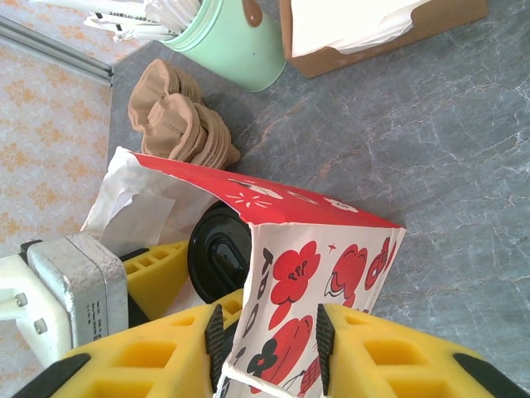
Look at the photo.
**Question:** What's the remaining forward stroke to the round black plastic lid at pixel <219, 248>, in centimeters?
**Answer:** The round black plastic lid at pixel <219, 248>: 12.2 centimeters.

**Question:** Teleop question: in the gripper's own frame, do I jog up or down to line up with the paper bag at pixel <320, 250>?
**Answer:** For pointing at the paper bag at pixel <320, 250>, the required vertical shift in gripper coordinates is down.

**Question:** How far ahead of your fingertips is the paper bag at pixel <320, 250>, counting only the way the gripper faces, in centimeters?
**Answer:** Roughly 8.8 centimeters ahead of the tips.

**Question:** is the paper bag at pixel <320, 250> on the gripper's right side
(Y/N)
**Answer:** Y

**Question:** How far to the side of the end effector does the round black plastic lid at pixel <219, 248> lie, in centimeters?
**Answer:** From here, 3.5 centimeters left.

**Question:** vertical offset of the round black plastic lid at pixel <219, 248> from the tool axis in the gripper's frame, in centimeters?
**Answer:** The up/down offset of the round black plastic lid at pixel <219, 248> from the tool axis, in gripper coordinates, is 6.1 centimeters down.

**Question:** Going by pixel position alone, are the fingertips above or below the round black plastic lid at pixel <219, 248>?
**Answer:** The fingertips appear below the round black plastic lid at pixel <219, 248> in the image.

